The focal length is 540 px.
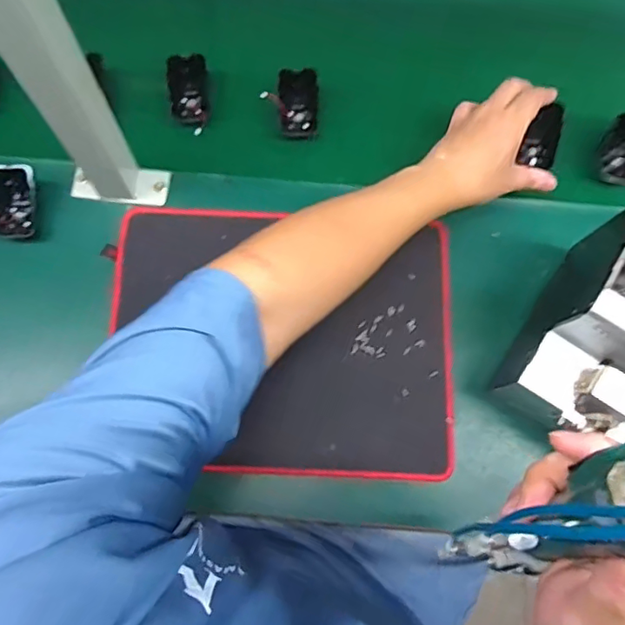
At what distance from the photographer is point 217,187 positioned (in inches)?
23.54

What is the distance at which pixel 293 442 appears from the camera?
49.9 cm

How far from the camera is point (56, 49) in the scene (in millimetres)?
387

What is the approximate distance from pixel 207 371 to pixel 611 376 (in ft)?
1.073

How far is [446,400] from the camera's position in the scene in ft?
1.743

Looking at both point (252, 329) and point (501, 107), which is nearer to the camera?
point (252, 329)

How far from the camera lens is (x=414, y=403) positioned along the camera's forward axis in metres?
0.530

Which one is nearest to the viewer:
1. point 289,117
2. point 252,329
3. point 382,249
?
point 252,329

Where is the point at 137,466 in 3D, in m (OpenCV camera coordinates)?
(-0.092, 0.081, 0.275)

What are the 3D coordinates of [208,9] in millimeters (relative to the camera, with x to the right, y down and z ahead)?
(-167, -483, 870)

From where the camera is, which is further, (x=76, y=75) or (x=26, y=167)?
(x=26, y=167)

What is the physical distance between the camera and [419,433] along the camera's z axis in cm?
52.2

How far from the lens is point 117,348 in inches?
13.19

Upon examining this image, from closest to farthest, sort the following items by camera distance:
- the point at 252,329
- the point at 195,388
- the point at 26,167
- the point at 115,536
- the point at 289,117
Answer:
1. the point at 115,536
2. the point at 195,388
3. the point at 252,329
4. the point at 26,167
5. the point at 289,117

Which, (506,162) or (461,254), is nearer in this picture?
(506,162)

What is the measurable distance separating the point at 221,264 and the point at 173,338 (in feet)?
0.270

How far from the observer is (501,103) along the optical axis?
52.2 cm

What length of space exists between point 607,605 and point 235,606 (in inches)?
7.26

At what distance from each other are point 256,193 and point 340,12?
1.782 feet

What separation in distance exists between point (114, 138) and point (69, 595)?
16.52 inches

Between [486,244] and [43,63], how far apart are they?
43.9cm

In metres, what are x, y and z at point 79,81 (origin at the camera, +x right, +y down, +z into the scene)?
(-0.185, -0.183, 0.426)

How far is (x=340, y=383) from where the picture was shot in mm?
528
